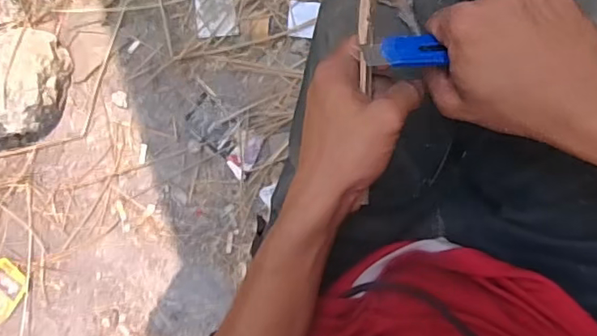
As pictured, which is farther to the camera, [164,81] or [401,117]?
[164,81]

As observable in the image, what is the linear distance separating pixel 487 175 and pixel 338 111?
0.195 meters

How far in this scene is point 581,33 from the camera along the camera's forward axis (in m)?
0.314

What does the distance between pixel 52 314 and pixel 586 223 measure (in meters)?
0.824

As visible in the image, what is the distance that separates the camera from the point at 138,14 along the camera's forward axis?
0.844m

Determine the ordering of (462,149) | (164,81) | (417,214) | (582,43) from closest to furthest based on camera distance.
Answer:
(582,43), (417,214), (462,149), (164,81)

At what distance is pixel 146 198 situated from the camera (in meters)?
0.888

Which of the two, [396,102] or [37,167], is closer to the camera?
[396,102]

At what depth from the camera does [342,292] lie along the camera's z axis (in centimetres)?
42.9

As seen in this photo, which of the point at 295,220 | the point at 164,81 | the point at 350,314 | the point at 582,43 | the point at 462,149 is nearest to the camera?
the point at 582,43

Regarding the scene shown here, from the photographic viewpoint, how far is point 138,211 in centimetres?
88.9

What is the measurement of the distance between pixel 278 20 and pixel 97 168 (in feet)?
1.243

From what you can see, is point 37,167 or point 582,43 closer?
point 582,43

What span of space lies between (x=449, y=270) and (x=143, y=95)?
60.9 cm

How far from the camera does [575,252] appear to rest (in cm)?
43.5

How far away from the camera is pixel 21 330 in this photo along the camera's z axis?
3.029 feet

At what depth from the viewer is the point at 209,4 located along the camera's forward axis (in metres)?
0.819

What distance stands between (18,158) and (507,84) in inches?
32.71

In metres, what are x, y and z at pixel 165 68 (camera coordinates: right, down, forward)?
(-0.207, -0.157, 0.856)

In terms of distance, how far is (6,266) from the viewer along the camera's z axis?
3.023 ft

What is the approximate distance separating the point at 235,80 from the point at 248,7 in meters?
0.111

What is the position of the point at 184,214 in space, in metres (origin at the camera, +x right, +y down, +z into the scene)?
(-0.179, 0.073, 0.876)

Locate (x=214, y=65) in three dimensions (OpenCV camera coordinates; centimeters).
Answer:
(-12.9, -16.1, 84.3)
